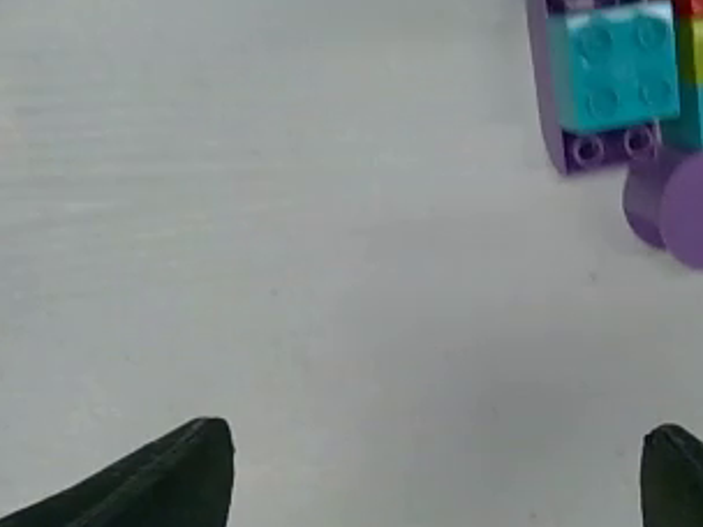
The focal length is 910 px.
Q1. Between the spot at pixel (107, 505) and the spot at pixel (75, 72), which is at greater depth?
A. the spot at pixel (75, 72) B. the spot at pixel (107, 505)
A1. A

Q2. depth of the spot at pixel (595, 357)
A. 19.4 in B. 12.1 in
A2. B

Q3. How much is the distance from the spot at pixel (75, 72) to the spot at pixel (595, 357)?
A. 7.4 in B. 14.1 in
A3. A

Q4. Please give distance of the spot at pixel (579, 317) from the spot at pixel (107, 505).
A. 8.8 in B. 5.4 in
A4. A

